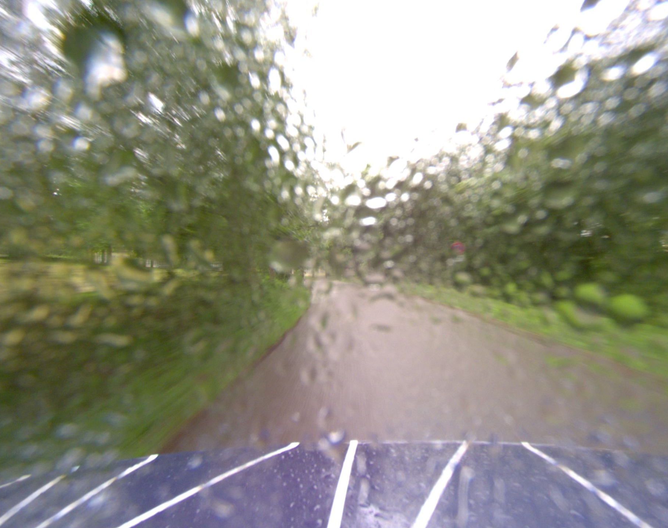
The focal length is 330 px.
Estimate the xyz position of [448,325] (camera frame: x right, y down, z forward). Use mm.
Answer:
(3437, 1852, 9764)

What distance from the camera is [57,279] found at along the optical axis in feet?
62.2

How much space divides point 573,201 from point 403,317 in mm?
6415

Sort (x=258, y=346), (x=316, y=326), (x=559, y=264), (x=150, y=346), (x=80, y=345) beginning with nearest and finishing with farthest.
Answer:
1. (x=80, y=345)
2. (x=150, y=346)
3. (x=258, y=346)
4. (x=316, y=326)
5. (x=559, y=264)

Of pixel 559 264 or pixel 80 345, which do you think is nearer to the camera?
pixel 80 345

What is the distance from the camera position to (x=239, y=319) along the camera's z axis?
1061 cm

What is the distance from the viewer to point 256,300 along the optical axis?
12.8m

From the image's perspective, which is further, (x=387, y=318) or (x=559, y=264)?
(x=559, y=264)

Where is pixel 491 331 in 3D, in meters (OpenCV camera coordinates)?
(4.33, 1.85, 8.81)

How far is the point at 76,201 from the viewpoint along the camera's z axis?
4703 centimetres

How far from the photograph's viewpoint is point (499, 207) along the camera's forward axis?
17281 mm

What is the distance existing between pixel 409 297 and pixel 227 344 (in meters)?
13.3

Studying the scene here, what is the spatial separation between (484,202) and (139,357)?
20235mm

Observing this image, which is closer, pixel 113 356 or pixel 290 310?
pixel 113 356

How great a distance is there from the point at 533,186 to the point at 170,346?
753 inches

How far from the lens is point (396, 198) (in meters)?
28.6

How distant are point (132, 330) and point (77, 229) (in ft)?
151

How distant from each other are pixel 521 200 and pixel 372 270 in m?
40.7

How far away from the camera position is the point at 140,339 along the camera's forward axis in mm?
7417

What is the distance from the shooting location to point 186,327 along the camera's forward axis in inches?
349

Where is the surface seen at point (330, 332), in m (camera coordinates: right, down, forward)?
(-0.07, 1.87, 9.04)

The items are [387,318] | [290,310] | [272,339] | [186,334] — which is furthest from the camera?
[290,310]

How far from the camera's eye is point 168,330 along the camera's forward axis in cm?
854
